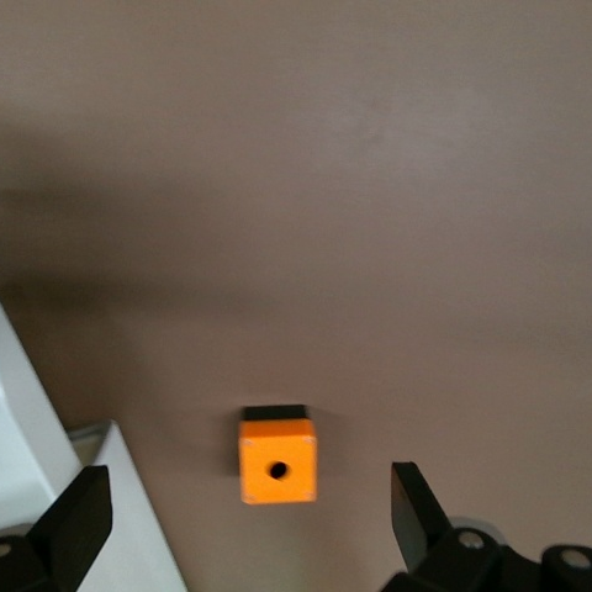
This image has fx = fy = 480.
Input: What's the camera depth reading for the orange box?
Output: approx. 46.9 cm
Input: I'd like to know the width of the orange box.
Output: approx. 7.6 cm
